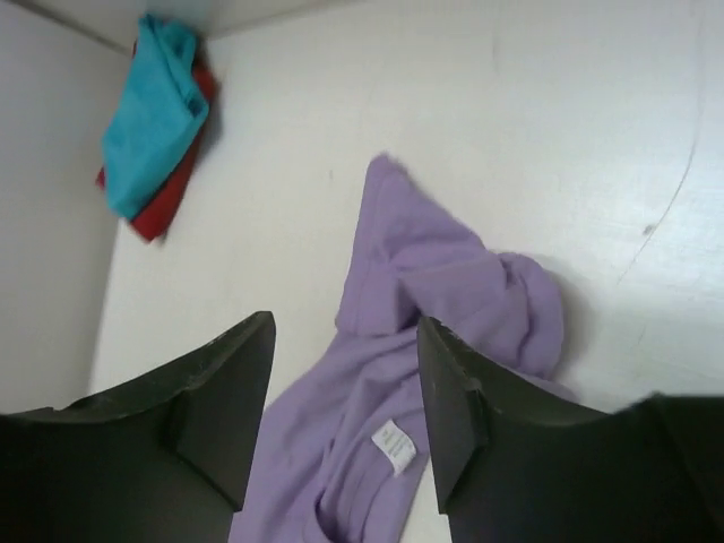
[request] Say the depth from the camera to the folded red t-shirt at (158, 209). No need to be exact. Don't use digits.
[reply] six hundred fifteen millimetres
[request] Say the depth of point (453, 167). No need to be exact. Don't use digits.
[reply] three hundred thirty-five millimetres
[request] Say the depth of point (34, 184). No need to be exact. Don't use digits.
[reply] six hundred sixty-seven millimetres
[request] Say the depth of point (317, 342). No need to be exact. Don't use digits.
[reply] four hundred sixteen millimetres
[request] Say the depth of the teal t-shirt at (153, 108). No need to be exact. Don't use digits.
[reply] five hundred fifty-one millimetres
